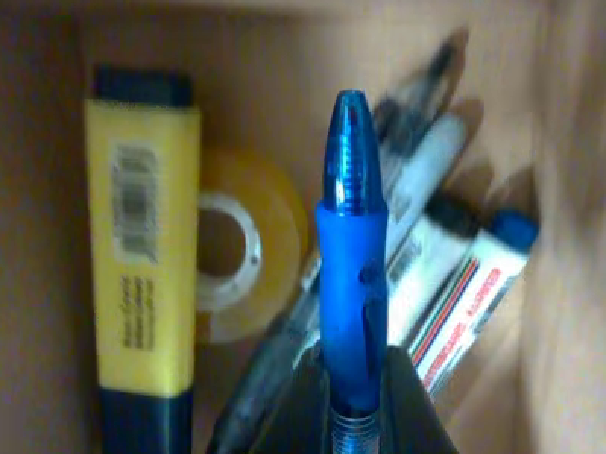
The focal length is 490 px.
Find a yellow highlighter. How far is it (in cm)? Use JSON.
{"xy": [143, 252], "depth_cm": 11.9}
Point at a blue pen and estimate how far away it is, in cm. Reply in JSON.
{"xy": [351, 252], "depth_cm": 7.7}
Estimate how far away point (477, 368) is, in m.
0.158
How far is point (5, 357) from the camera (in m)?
0.113
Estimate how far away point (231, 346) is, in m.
0.154
